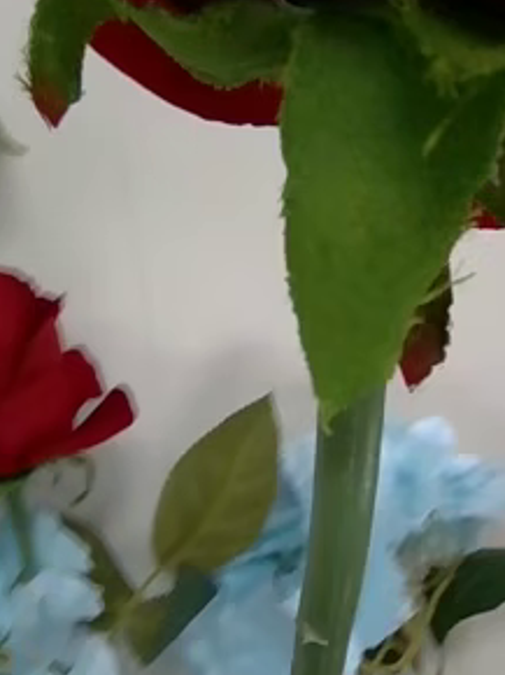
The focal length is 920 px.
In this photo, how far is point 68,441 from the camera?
11.97 inches

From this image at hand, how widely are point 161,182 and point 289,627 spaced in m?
0.199

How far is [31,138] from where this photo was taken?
38.4 centimetres

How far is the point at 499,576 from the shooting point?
1.196 ft

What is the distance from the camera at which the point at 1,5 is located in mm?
389

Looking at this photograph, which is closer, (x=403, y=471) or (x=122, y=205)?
(x=403, y=471)

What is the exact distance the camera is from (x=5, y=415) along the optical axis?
287mm

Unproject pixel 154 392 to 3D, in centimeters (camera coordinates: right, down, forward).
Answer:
(-4.1, 2.4, 38.7)

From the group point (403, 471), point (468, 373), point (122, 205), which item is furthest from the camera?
point (468, 373)

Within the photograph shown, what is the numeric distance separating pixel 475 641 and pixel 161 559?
7.26 inches

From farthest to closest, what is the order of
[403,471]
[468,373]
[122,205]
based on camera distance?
1. [468,373]
2. [122,205]
3. [403,471]

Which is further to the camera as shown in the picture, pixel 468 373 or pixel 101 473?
pixel 468 373

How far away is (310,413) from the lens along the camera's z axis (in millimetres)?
419

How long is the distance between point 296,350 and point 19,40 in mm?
175

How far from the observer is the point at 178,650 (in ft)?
1.214

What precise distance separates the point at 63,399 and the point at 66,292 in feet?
0.296

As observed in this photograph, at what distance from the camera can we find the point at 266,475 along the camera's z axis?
340 mm

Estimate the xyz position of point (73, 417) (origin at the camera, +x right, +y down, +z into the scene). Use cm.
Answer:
(-6.0, 2.7, 30.8)

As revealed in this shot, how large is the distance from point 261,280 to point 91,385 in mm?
130

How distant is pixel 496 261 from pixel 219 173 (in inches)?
6.41

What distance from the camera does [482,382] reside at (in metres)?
0.469

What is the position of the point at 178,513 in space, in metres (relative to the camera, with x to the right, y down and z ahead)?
(-0.028, 0.068, 0.347)
